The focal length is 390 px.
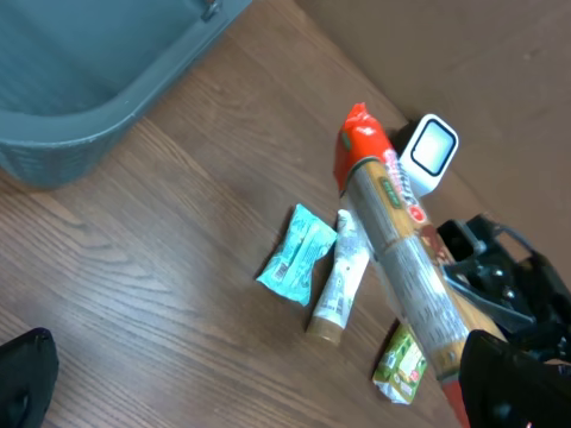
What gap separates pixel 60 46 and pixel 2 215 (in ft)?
0.73

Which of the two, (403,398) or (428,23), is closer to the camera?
(403,398)

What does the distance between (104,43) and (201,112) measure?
15.4cm

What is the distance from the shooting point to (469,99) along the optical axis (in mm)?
686

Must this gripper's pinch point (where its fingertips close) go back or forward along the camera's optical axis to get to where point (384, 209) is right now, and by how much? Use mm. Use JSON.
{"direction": "forward", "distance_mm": 224}

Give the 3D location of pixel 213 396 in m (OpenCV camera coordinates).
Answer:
(-0.090, 0.227, 0.472)

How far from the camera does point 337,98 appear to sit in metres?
0.69

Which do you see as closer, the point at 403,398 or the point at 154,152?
the point at 154,152

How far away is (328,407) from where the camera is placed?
1.804 ft

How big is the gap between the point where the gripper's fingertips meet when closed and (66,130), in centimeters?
24.4

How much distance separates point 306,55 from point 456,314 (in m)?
0.52

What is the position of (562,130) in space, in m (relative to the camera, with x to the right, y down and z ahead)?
(0.442, -0.135, 0.651)

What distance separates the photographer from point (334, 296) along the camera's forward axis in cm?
54.1

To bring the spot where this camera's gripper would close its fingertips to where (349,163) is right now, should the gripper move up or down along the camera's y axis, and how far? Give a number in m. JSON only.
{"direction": "up", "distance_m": 0.079}

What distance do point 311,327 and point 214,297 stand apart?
5.50 inches

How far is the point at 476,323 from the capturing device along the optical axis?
29.5 centimetres

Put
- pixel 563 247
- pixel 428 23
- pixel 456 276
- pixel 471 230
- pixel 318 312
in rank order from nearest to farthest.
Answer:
pixel 456 276 → pixel 471 230 → pixel 318 312 → pixel 428 23 → pixel 563 247

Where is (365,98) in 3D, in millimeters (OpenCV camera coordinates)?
(146, -213, 722)

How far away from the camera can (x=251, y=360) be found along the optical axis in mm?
506

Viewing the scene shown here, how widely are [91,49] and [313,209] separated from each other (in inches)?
15.07

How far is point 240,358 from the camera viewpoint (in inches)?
19.65

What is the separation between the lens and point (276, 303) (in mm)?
541

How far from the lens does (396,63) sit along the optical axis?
698 mm

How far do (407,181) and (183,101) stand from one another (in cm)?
33.5

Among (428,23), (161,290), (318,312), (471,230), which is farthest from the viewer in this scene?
(428,23)

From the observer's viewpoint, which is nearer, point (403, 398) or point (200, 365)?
point (200, 365)

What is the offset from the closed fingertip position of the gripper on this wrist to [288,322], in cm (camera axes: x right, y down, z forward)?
(1.2, 11.9, 45.0)
